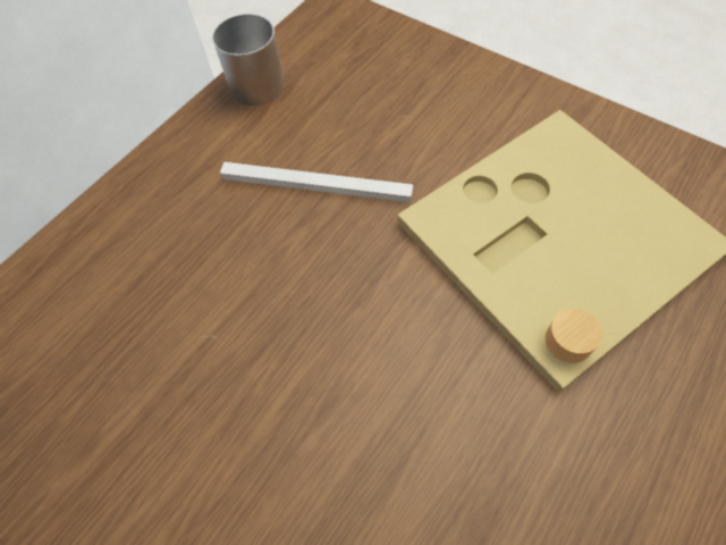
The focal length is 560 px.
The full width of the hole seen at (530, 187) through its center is 3.5 cm.
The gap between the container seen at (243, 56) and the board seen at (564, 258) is 20.7 cm.
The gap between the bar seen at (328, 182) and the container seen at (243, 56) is 8.7 cm.
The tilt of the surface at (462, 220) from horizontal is 0 deg.
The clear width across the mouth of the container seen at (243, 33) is 6.0 cm.
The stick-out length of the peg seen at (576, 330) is 2.1 cm.
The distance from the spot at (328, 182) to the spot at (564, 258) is 22.4 cm.
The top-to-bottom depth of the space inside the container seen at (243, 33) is 6.4 cm.
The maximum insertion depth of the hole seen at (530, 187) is 1.0 cm.
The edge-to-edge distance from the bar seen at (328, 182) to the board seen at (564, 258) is 1.0 cm.
